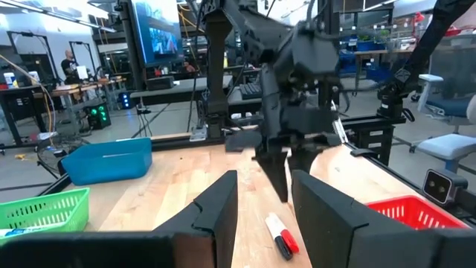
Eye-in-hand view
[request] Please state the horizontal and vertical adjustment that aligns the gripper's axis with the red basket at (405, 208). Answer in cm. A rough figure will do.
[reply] Move the gripper 21 cm right and 14 cm down.
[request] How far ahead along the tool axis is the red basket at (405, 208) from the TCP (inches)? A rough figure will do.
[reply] About 7 in.
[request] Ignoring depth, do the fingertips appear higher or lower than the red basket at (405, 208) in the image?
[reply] The fingertips are higher in the image.
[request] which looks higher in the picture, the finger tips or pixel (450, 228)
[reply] The finger tips are higher in the picture.
